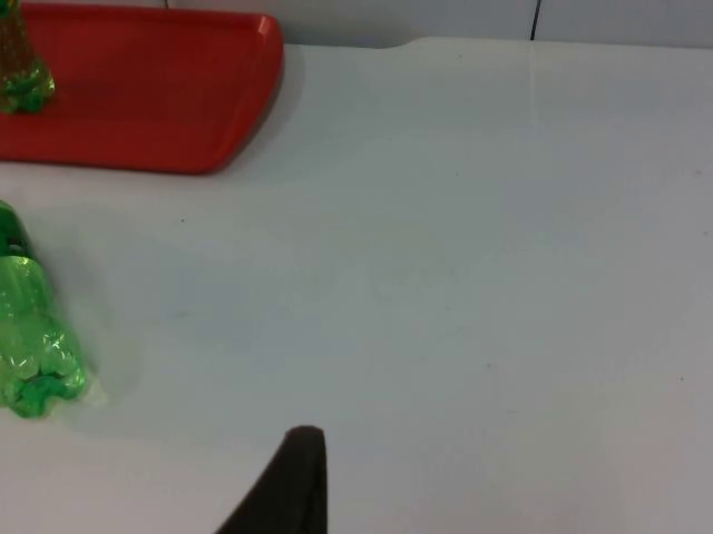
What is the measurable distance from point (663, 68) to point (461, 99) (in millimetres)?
211

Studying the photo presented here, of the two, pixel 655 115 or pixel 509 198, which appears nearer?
pixel 509 198

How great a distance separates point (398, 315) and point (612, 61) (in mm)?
398

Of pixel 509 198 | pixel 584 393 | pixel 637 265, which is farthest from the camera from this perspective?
pixel 509 198

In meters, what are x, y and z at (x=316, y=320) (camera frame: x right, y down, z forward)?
(-0.028, 0.025, 0.491)

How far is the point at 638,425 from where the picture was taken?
432 millimetres

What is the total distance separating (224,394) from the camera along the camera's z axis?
454 mm

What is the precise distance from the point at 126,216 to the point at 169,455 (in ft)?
0.748

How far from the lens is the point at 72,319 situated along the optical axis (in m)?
0.497

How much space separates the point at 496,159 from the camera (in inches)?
23.77

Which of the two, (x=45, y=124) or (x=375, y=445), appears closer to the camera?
(x=375, y=445)

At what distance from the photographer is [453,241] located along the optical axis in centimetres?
54.0

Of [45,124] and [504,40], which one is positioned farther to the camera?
[504,40]

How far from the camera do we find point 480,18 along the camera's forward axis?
0.715 m

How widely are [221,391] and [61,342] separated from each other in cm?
10.5

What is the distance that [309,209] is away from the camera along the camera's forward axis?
56.8cm

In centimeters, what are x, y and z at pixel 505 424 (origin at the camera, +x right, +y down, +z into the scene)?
(9.6, 8.8, 43.4)

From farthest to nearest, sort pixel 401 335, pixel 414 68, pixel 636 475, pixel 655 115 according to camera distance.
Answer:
pixel 414 68 → pixel 655 115 → pixel 401 335 → pixel 636 475

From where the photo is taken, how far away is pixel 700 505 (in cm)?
39.8

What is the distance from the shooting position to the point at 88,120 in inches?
25.35

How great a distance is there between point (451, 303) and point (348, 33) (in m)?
0.389

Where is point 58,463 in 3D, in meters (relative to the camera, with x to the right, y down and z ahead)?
(-0.184, 0.110, 0.424)

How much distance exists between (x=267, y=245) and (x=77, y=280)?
5.75 inches
